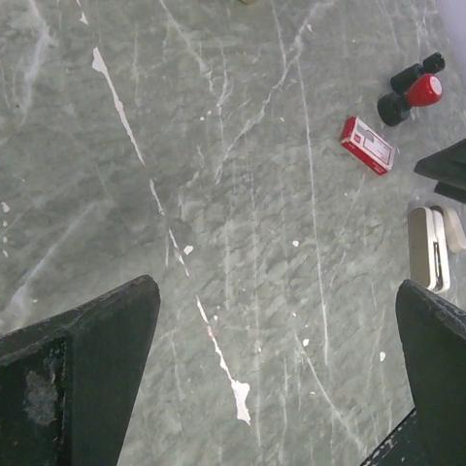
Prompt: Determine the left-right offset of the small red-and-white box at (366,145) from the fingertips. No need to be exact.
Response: right: 9 cm

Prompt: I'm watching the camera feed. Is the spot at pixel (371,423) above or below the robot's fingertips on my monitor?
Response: below

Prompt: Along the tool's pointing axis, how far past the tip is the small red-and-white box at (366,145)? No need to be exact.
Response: about 31 cm

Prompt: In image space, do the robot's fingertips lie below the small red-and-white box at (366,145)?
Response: yes

